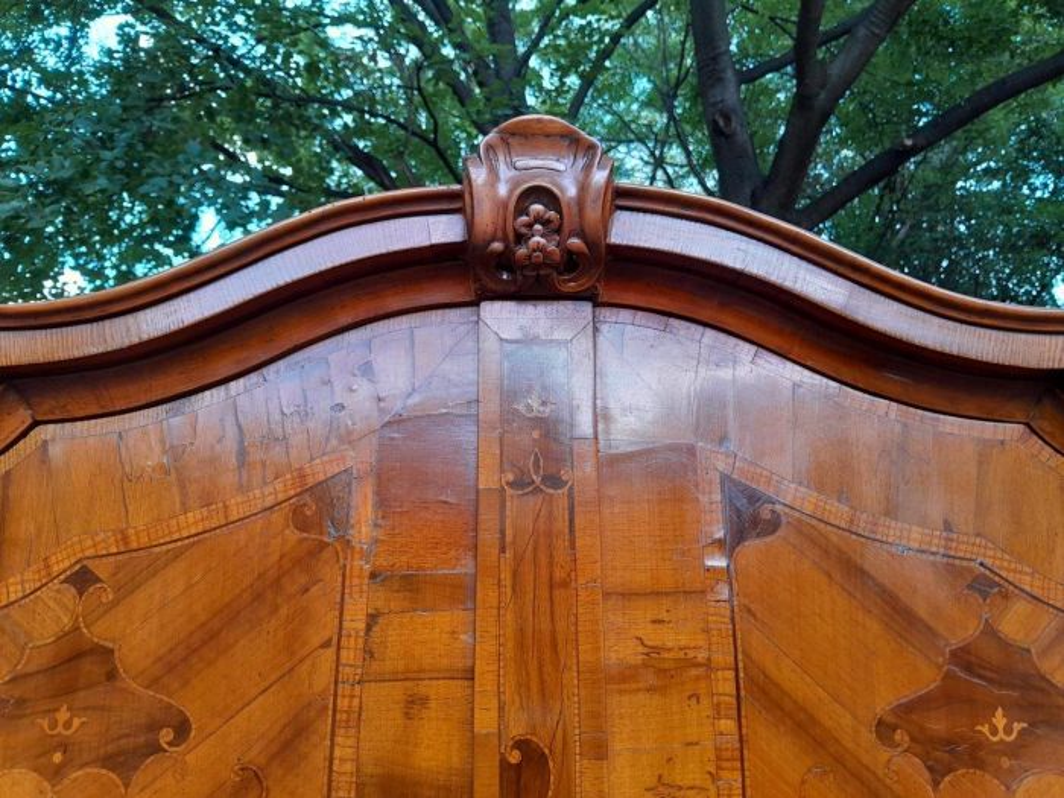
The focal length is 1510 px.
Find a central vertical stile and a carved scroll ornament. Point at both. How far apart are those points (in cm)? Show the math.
Central vertical stile: pixel (538, 554), depth ≈ 144.6 cm
Carved scroll ornament: pixel (537, 209), depth ≈ 145.9 cm
Gap across the image ≈ 33.2 cm
Depth gap = 145.9 - 144.6 = 1.3 cm
Distance = √(gap across the image² + depth gap²) = √(33.2² + 1.3²) = 33.2 cm
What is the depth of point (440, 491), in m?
1.472
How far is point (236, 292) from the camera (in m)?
1.492
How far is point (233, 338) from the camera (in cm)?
152.2
